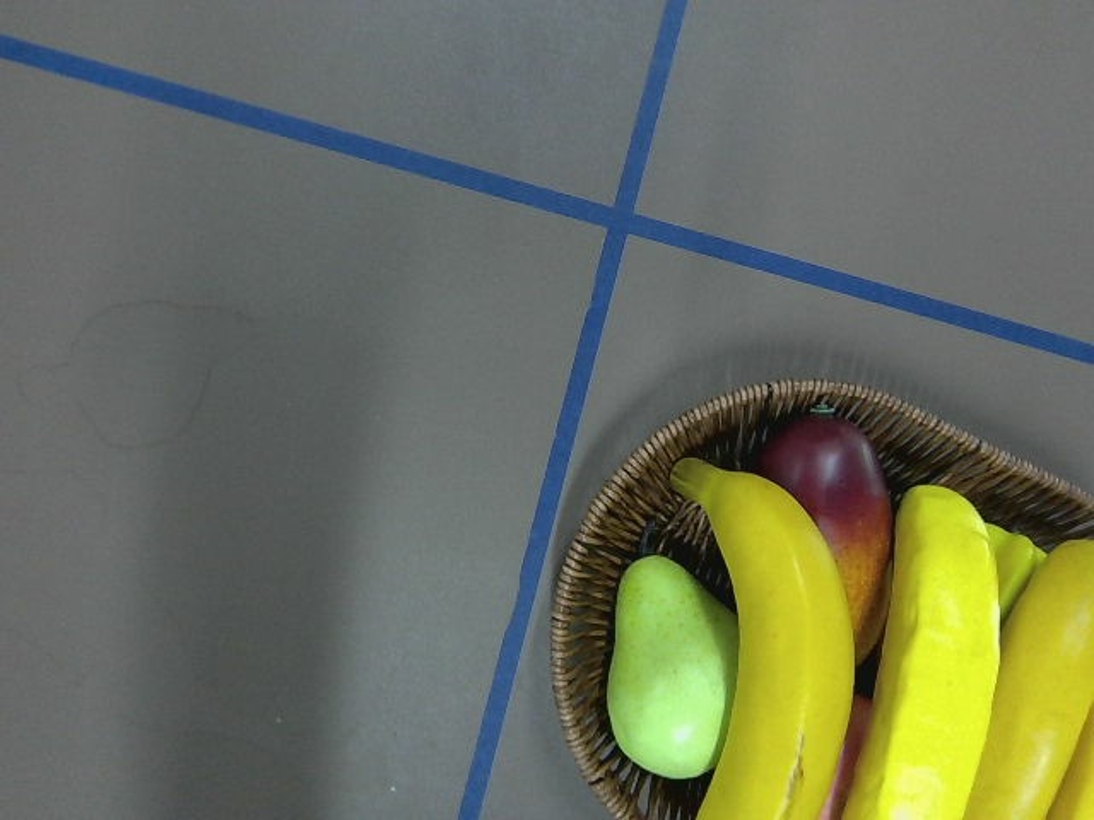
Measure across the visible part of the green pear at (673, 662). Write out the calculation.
Real span ≈ 8.6 cm
Endpoints: (661, 775), (683, 569)
Apparent span = √((683 − 661)² + (775 − 569)²) = 207 px
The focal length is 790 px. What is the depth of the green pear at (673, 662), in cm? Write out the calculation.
Distance from the camera = focal length × real span / apparent span = 790 × 8.6 / 207 = 32.8 cm
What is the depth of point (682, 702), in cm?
32.5
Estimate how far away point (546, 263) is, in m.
0.381
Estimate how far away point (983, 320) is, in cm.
40.6
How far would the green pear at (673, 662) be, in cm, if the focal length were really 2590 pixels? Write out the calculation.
Distance from the camera = focal length × real span / apparent span = 2590 × 8.6 / 207 = 107.6 cm
